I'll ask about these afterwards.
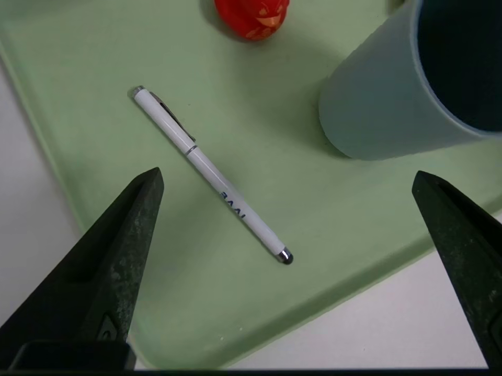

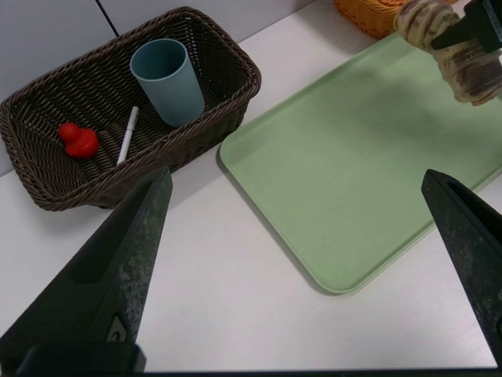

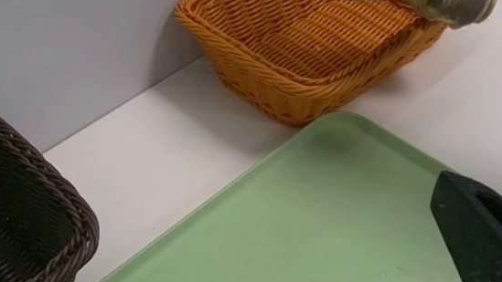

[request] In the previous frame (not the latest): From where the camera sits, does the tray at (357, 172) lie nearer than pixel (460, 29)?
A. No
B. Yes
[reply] A
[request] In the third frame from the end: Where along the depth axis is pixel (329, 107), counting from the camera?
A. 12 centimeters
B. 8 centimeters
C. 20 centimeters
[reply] C
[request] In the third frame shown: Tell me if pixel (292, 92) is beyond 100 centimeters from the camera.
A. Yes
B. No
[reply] B
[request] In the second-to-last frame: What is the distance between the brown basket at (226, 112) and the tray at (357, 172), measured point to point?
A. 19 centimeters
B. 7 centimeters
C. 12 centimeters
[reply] A
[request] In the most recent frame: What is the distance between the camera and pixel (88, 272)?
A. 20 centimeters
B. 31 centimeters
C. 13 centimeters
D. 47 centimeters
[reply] D
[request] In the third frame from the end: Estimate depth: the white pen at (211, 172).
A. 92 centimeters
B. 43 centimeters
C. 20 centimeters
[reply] C
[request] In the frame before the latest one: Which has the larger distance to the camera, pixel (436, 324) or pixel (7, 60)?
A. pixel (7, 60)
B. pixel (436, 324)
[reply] A
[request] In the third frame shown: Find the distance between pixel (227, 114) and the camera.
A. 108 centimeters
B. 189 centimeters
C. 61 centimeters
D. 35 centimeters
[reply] C
